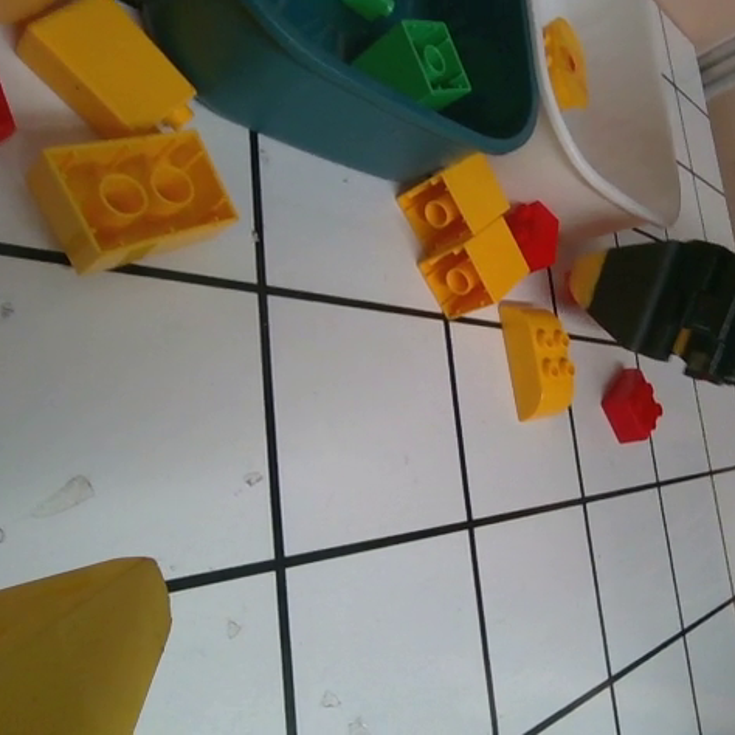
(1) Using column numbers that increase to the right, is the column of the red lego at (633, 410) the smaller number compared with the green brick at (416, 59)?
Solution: no
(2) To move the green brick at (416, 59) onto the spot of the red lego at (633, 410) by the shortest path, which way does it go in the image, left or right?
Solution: right
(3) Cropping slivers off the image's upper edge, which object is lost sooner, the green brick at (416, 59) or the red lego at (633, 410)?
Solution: the green brick
